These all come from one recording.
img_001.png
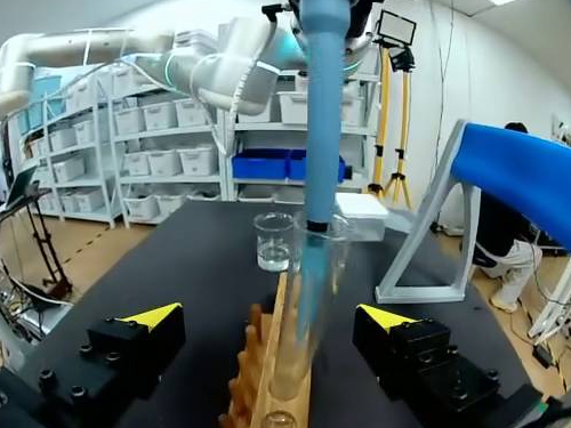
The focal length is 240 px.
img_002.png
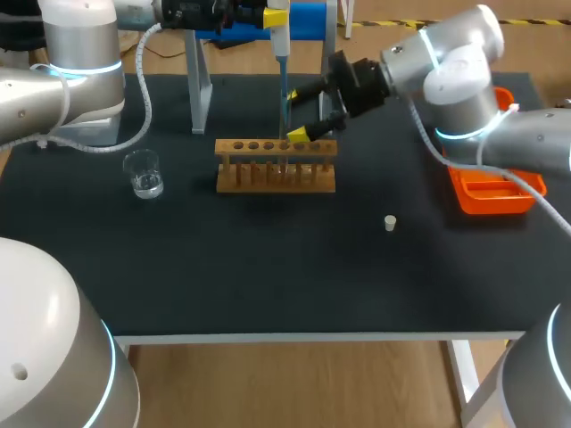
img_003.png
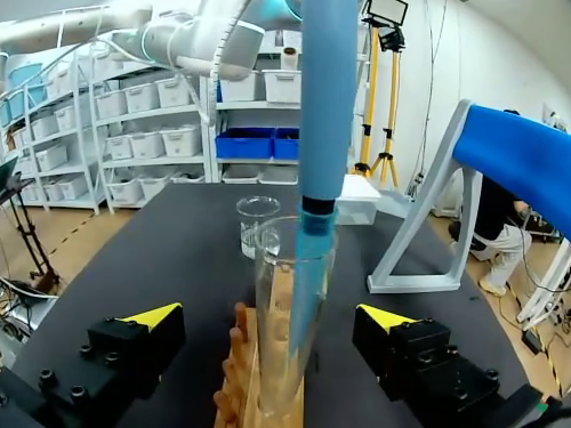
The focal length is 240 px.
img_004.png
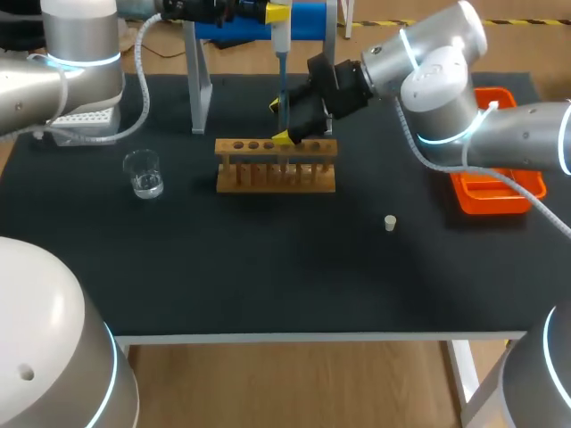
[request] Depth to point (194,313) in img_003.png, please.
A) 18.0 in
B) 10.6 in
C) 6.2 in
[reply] B
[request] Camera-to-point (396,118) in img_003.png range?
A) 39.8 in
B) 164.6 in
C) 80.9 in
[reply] C
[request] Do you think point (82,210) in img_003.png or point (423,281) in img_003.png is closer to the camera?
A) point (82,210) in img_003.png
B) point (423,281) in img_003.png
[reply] B
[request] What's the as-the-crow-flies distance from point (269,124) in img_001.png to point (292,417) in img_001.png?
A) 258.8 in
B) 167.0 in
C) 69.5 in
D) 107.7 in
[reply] C
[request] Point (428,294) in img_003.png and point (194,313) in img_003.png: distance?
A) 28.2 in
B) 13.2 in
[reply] B
